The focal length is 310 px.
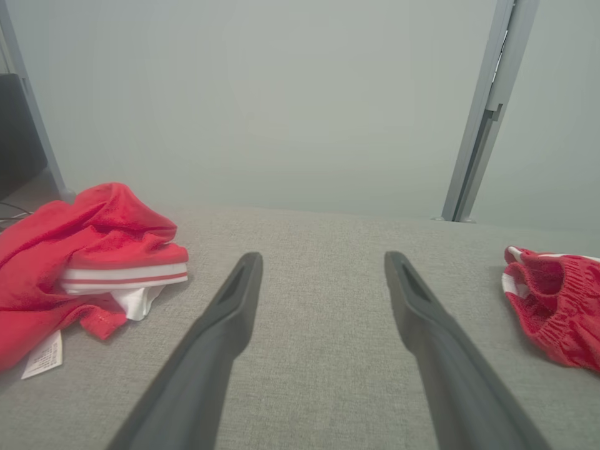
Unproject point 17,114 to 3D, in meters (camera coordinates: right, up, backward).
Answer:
(-1.271, 0.497, -1.428)

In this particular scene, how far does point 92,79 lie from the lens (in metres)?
0.67

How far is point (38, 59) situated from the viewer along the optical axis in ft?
2.17

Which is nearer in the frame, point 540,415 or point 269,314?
point 540,415

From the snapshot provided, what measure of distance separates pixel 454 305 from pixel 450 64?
1.641ft

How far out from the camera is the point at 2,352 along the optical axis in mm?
208

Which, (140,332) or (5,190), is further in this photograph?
(5,190)

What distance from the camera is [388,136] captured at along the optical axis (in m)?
0.64

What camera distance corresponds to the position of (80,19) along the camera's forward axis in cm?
60.9

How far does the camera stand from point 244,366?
0.714ft

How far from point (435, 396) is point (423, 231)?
35.6 cm

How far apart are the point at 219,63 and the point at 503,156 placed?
2.039 ft

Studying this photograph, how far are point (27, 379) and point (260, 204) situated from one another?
0.57 metres

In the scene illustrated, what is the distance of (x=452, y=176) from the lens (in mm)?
659

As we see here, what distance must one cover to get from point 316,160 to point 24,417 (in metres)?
0.59

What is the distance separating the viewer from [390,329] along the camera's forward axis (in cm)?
24.0

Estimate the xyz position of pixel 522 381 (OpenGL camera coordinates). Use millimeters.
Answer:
(153, -108, -198)

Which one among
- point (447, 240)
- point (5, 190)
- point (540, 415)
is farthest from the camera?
point (5, 190)

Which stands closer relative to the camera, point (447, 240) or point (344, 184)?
point (447, 240)

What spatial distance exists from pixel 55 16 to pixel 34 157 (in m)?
1.23

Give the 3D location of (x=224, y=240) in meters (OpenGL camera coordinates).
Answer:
(-0.086, -0.018, -0.363)

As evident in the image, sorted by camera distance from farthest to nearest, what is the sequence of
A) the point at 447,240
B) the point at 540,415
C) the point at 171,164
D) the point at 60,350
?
1. the point at 171,164
2. the point at 447,240
3. the point at 60,350
4. the point at 540,415

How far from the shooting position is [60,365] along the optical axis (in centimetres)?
22.5
